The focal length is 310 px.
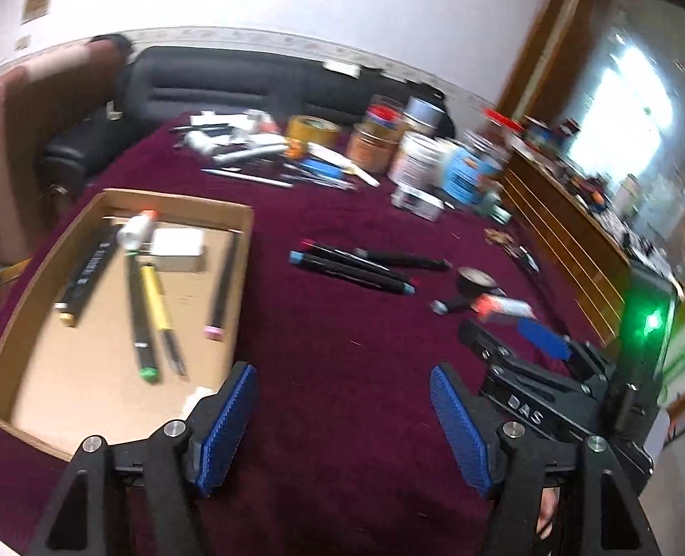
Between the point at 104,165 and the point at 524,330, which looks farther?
the point at 104,165

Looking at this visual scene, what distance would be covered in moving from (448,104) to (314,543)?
2061 millimetres

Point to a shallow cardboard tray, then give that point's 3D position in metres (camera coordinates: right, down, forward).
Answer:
[243, 220], at (-0.116, -0.068, 0.348)

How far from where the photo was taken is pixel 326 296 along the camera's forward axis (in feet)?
1.095

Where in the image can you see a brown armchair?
(47, 104)

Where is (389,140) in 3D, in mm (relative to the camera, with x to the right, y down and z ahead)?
(91, -270, 561)

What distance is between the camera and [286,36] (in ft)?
4.174

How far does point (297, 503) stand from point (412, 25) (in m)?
1.979

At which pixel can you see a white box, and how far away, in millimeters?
(179, 250), 280 millimeters

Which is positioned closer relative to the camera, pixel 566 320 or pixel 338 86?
pixel 566 320

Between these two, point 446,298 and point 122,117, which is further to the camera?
point 122,117

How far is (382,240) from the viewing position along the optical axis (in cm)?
44.4

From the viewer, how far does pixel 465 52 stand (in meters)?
1.381

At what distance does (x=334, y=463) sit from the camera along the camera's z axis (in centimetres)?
20.7

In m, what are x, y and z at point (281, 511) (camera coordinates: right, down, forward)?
(-0.043, 0.162, 0.168)

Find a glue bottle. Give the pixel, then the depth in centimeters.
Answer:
(136, 230), 27.4 centimeters

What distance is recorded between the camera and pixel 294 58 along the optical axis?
128.5cm

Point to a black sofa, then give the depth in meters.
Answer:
[248,84], 1.236 meters

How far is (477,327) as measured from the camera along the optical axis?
0.191 meters

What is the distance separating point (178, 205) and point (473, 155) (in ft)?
1.704

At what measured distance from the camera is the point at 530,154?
119.0cm

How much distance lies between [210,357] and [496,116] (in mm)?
597
